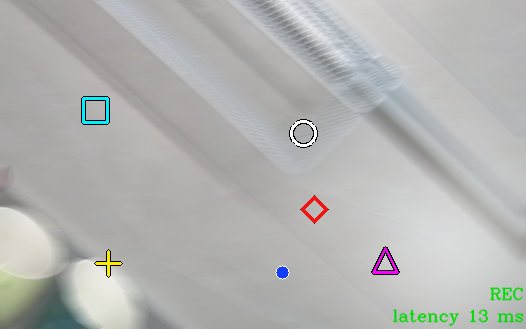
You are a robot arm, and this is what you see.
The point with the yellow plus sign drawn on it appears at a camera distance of 57.9 centimetres.
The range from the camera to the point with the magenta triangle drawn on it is 63.8 centimetres.
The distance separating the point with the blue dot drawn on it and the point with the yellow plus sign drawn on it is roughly 27.0 centimetres.
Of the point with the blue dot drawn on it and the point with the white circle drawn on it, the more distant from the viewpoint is the point with the blue dot drawn on it.
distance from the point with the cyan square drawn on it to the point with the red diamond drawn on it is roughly 33.8 centimetres
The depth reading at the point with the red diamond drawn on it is 60.6 centimetres.
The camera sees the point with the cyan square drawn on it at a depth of 52.8 centimetres.
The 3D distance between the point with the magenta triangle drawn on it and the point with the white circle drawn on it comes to 23.1 centimetres.
